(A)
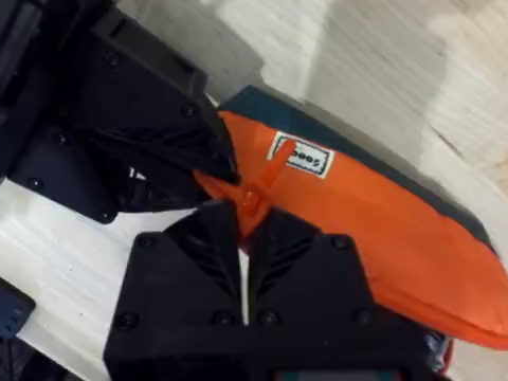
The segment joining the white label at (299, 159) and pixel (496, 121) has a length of 13.1 centimeters.
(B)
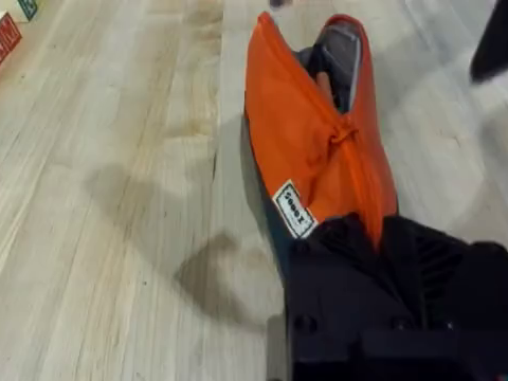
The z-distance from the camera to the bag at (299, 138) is 20.8 centimeters.
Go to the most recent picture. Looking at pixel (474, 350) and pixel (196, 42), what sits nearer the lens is pixel (474, 350).
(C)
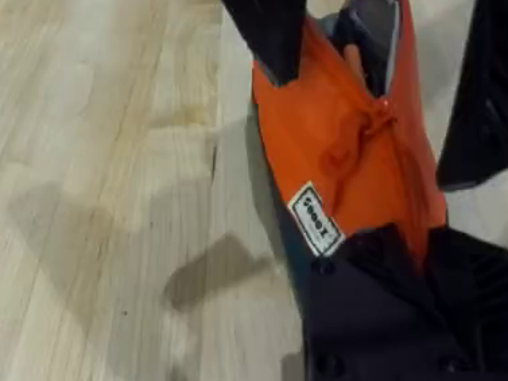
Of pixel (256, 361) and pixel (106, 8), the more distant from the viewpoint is pixel (106, 8).
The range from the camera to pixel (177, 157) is 32.3 centimeters.
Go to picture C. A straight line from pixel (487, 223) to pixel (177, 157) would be 19.6 centimeters long.
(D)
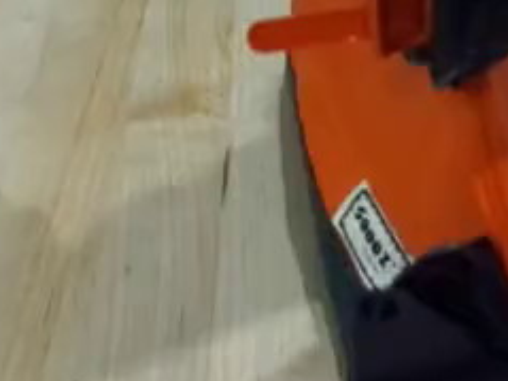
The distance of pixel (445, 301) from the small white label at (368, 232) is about 5.0 centimeters.
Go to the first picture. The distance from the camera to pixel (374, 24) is 23.5 centimeters.
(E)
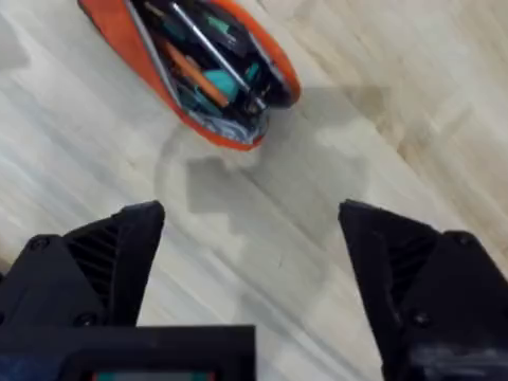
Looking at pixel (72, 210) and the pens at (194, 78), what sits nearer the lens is the pens at (194, 78).
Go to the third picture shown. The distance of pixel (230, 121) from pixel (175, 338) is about 15.4 centimeters.
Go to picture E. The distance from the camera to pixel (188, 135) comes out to 41.0 centimeters.
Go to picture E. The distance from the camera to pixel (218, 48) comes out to 35.8 centimeters.
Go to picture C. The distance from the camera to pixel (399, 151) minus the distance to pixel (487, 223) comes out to -8.0 centimeters.
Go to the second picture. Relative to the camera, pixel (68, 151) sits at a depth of 33.3 centimeters.
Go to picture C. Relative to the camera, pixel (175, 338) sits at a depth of 24.8 centimeters.
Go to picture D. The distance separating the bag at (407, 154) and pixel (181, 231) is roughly 12.7 centimeters.
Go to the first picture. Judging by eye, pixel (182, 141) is 18.0 centimeters from the camera.
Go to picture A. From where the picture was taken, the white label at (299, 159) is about 22.8 centimeters away.
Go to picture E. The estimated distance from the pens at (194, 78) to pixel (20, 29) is 18.2 centimeters.
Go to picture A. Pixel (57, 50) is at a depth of 13.9 centimeters.
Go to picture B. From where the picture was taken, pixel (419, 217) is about 28.0 centimeters away.
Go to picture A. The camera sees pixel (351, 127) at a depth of 26.5 centimeters.
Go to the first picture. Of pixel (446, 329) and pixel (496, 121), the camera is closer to pixel (446, 329).
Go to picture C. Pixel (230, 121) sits 34.1 centimeters from the camera.
